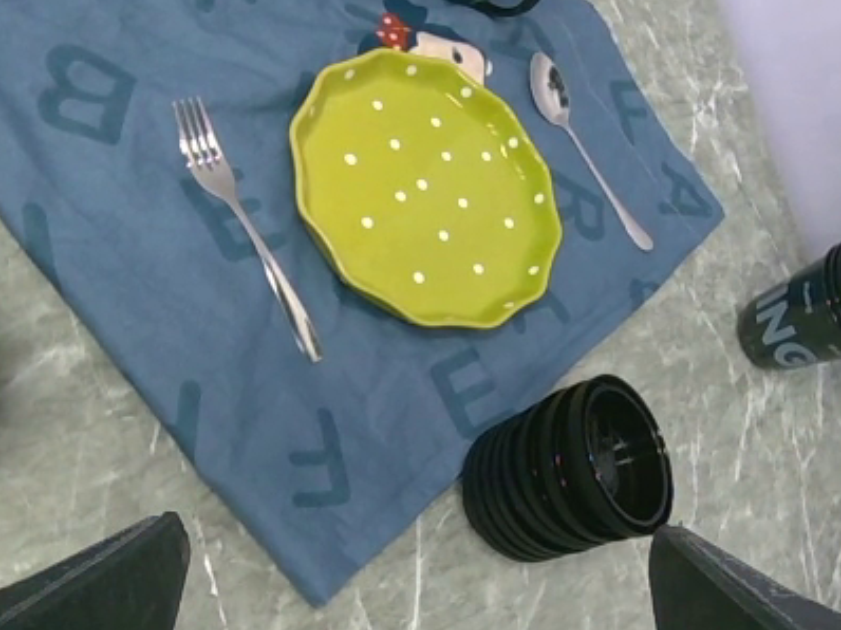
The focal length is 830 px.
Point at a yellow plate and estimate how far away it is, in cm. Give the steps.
Pixel: (423, 187)
Edges: (342, 64), (507, 320)
Apparent span = √((507 − 342)² + (320 − 64)²) = 305 px
Actual span ≈ 19.4 cm
Depth = focal length × actual span ÷ apparent span = 830 × 19.4 ÷ 305 = 52.8 cm
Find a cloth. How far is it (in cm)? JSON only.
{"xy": [43, 45], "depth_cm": 44.6}
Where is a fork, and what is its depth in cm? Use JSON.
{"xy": [199, 144], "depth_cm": 47.9}
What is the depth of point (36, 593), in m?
0.10
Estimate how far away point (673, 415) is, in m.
0.63
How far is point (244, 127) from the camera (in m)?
0.50
